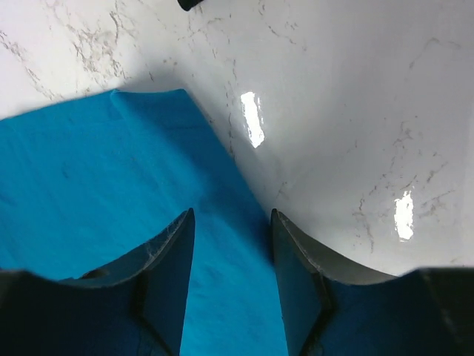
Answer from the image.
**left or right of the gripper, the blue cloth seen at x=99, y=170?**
left

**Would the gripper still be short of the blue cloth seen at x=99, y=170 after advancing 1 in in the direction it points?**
yep

